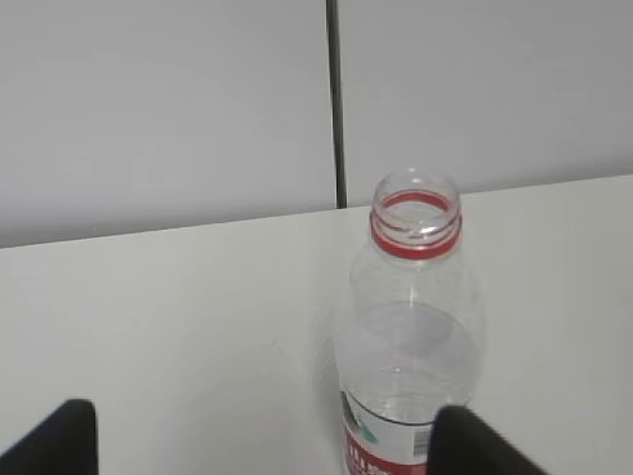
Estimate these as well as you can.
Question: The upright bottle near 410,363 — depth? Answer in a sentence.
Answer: The photo places the upright bottle near 410,363 at a depth of 24.6 centimetres.

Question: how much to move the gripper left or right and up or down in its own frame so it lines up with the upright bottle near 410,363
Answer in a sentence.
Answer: In the gripper's frame, pointing the fingers straight at the upright bottle near 410,363 calls for a shift of 5.6 centimetres to the right and 4.8 centimetres down.

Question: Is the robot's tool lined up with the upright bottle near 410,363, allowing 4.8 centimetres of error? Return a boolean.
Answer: False

